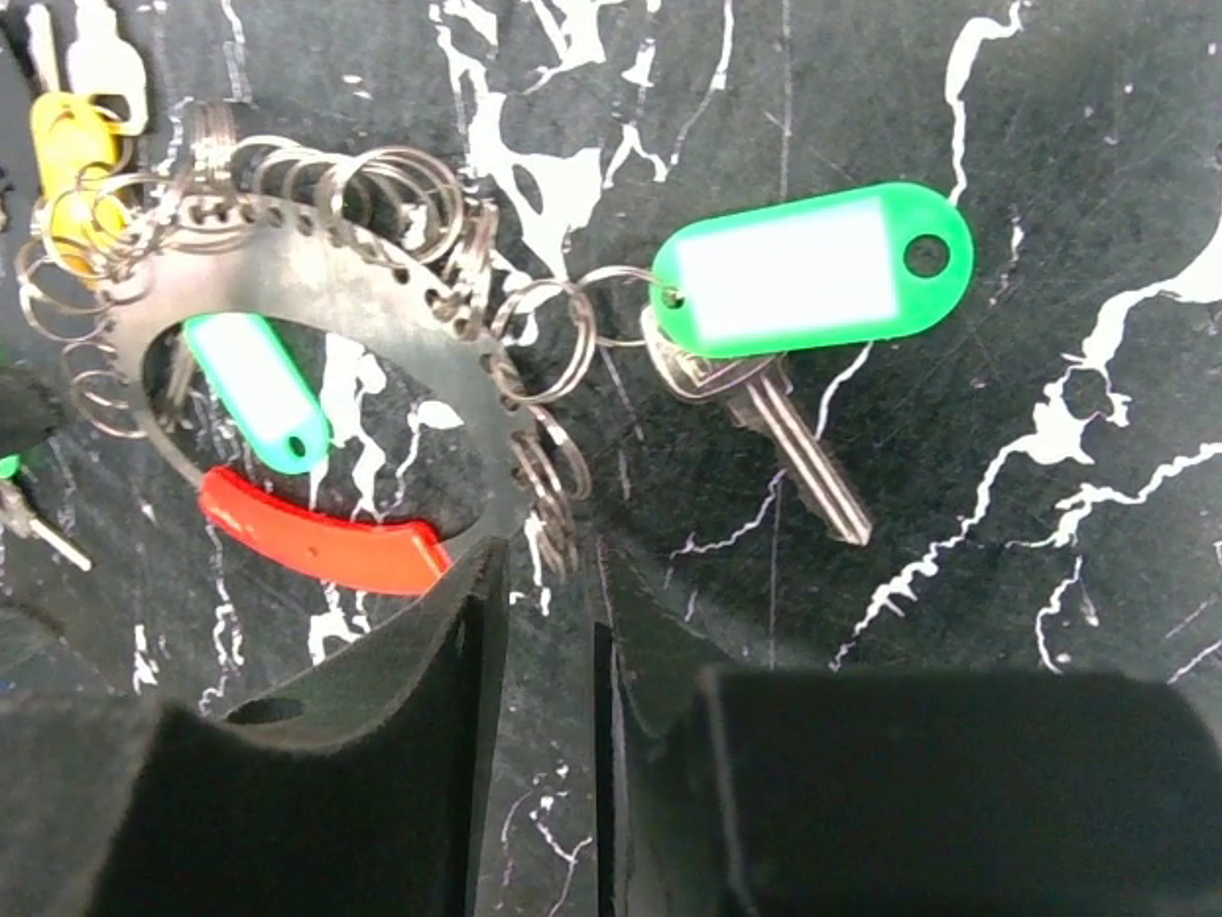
Question: Split the photo with one vertical cut so the small green tag @ (837,268) and the red plastic segment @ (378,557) land in different parts: is the small green tag @ (837,268) in the right or left part?
(A) left
(B) right
Answer: B

Question: If the small green tag @ (837,268) is dragged toward the red plastic segment, which side of the small green tag @ (837,268) leads, right or left?
(A) right
(B) left
Answer: B

Question: If this were one lens of a stereo pair, which would show the smaller disparity between left and right images: the small green tag @ (837,268) or the red plastic segment?
(A) the small green tag
(B) the red plastic segment
Answer: B

Question: If a fog effect that thickens with distance were added to this image, which of the red plastic segment or the small green tag @ (837,268) would stay more clearly visible?
(A) the red plastic segment
(B) the small green tag
Answer: B

